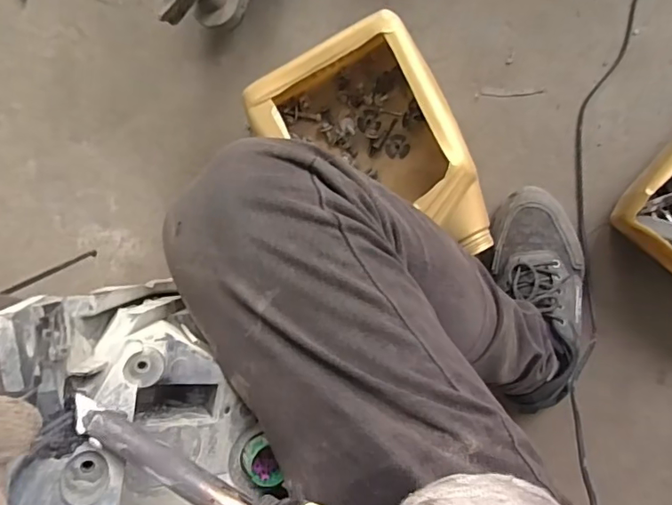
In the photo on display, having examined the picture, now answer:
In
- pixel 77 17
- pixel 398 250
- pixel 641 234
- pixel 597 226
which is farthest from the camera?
pixel 77 17

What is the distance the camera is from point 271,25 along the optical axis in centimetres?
70.0

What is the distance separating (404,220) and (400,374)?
4.02 inches

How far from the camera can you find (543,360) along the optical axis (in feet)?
1.639

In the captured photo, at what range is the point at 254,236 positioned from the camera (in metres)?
0.268

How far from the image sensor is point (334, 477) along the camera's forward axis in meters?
0.261

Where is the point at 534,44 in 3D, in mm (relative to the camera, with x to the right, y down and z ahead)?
(244, -250, 614)

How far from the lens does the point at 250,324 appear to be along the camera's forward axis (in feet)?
0.889

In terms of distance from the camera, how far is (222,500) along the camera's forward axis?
0.185m

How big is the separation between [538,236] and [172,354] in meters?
0.444

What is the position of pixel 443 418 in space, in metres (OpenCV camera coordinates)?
(0.058, 0.089, 0.264)

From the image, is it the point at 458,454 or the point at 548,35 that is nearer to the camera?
the point at 458,454

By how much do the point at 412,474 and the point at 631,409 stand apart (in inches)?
20.36

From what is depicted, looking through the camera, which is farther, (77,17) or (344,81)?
(77,17)

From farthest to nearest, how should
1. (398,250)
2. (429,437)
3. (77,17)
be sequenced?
(77,17)
(398,250)
(429,437)

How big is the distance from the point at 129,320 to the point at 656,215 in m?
0.578

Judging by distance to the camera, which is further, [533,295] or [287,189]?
[533,295]

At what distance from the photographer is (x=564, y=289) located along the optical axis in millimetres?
555

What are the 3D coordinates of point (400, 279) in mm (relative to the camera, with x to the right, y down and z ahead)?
(39, 17, 296)

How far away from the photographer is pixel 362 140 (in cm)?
67.3

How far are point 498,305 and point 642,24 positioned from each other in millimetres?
420

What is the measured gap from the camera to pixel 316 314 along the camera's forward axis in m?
0.267

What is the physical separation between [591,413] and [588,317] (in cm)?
16.7
